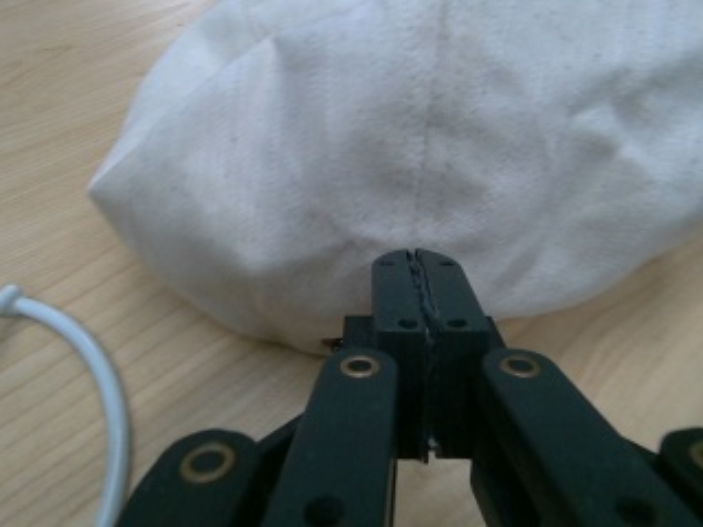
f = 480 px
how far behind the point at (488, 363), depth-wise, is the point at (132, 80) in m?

I'd say 0.166 metres.

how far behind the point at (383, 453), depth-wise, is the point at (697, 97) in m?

I'd say 0.069 metres.

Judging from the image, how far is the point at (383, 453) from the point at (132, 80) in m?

That's roughly 0.243 metres.

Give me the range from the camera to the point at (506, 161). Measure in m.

0.118 metres, roughly.

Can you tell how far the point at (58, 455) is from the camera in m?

Depth: 0.134 metres.

